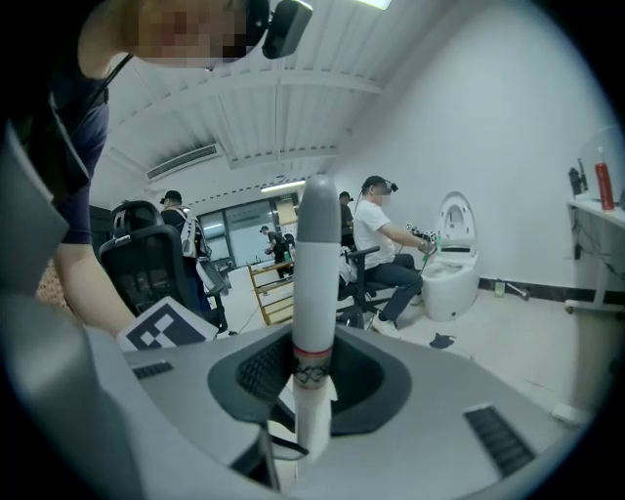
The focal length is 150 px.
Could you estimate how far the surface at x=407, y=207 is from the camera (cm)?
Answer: 174.9 cm.
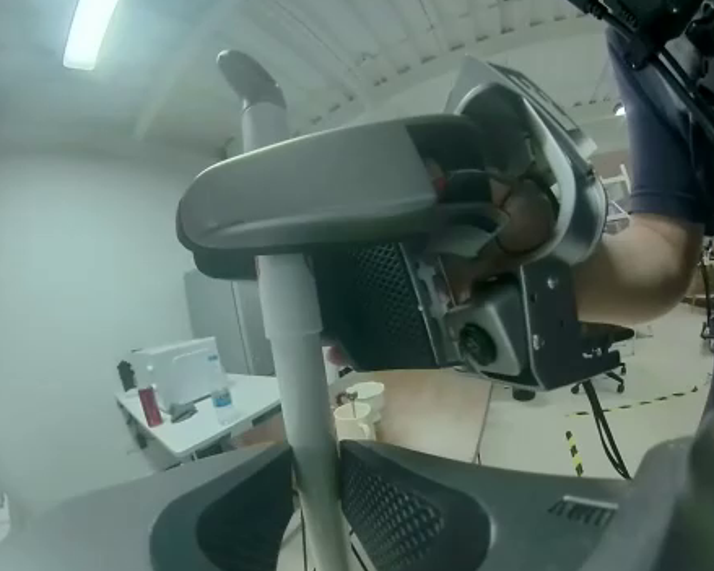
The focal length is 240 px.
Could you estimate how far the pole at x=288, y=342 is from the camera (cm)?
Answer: 7.9 cm.
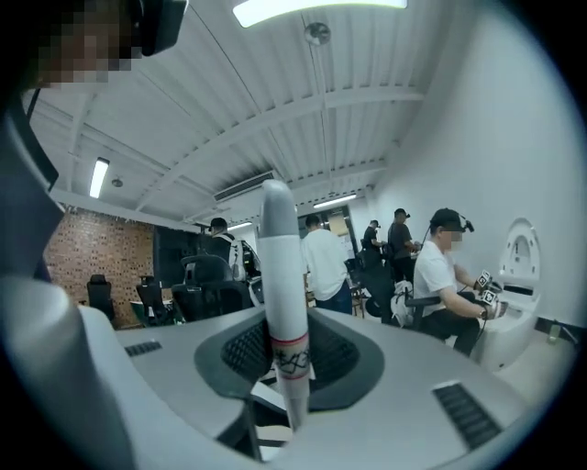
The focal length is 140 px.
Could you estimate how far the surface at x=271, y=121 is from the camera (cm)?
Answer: 137.0 cm.
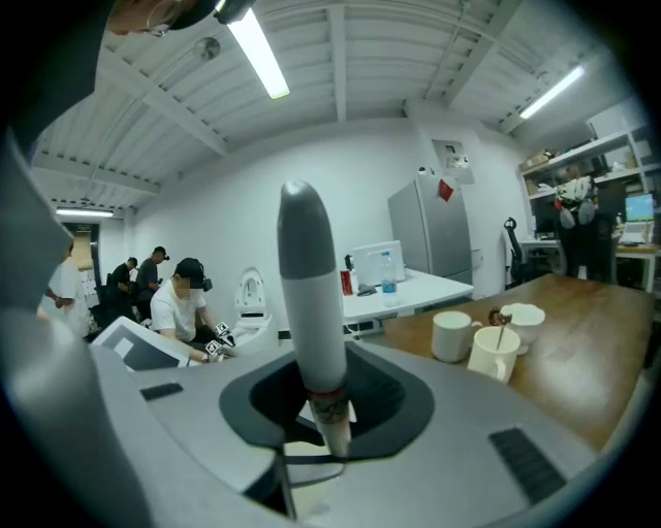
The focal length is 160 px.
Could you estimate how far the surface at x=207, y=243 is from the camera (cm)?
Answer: 185.8 cm.
